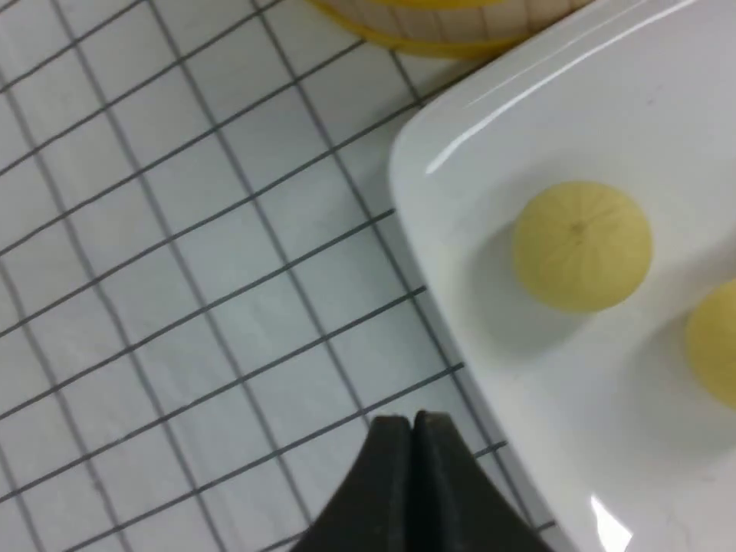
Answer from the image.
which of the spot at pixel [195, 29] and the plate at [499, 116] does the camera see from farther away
the spot at pixel [195, 29]
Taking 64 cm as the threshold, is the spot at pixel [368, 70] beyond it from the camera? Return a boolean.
false
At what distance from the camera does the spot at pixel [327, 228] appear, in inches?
13.8 in
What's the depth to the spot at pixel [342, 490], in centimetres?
8.8 cm
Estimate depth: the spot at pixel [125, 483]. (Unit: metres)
0.368 m
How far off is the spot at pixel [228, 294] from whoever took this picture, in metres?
0.361 m
